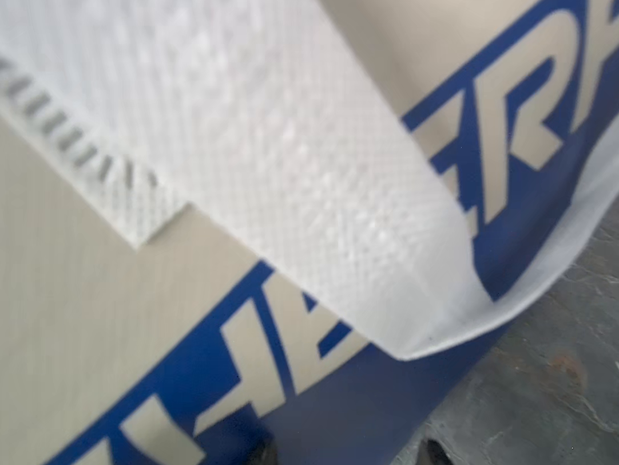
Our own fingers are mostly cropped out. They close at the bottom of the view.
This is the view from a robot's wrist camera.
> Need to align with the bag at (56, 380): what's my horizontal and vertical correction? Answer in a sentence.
Before approaching the bag, the arm must first move 45 millimetres left and 44 millimetres up.
